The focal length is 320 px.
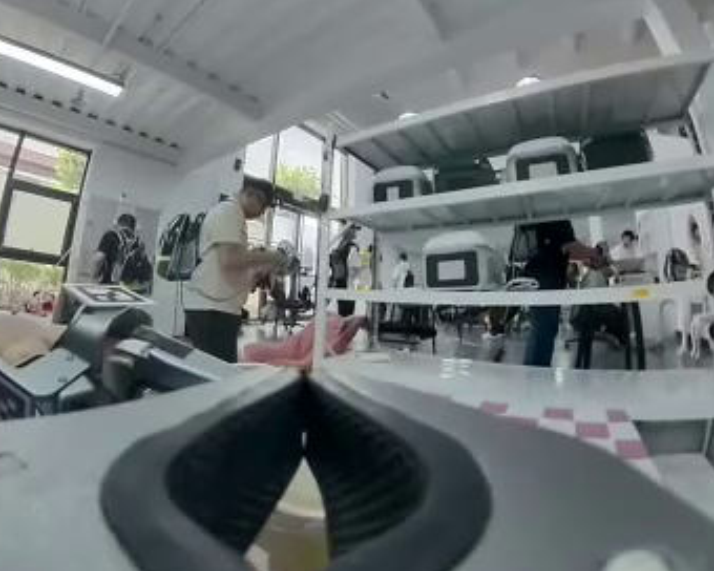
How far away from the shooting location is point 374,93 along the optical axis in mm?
2531

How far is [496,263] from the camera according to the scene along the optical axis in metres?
1.452

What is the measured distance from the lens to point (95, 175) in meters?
3.261

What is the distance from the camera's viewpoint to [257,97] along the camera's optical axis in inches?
115.00

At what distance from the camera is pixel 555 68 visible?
3561mm

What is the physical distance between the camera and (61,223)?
10.544 feet

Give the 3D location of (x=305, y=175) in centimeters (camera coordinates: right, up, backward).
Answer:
(-110.2, 239.6, -657.4)

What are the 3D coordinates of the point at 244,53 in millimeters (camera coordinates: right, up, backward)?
(-967, 2044, -2206)

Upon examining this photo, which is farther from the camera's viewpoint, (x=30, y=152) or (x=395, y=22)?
(x=30, y=152)

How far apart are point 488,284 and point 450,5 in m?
2.055

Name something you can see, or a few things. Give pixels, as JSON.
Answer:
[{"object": "container", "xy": [288, 506]}]

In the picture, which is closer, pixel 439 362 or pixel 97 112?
pixel 439 362

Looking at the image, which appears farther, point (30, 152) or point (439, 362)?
point (30, 152)

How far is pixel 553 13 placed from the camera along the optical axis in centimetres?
159.9

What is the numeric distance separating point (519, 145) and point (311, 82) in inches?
85.62

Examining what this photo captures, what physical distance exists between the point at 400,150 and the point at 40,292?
4.673 m

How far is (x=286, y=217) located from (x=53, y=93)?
480.5 centimetres

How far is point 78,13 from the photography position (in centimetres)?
132.4
